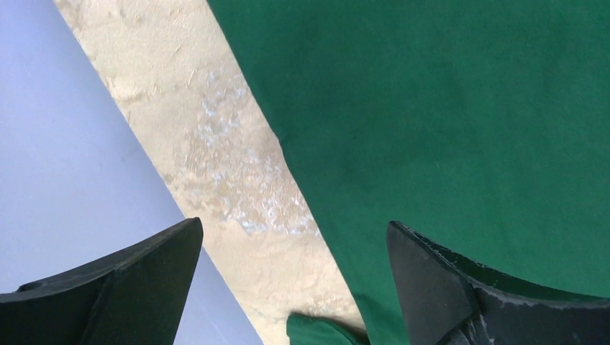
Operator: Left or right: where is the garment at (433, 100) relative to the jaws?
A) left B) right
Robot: B)
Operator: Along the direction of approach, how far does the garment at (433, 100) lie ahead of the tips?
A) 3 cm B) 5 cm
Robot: B)
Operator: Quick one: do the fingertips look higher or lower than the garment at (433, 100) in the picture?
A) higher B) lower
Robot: B)
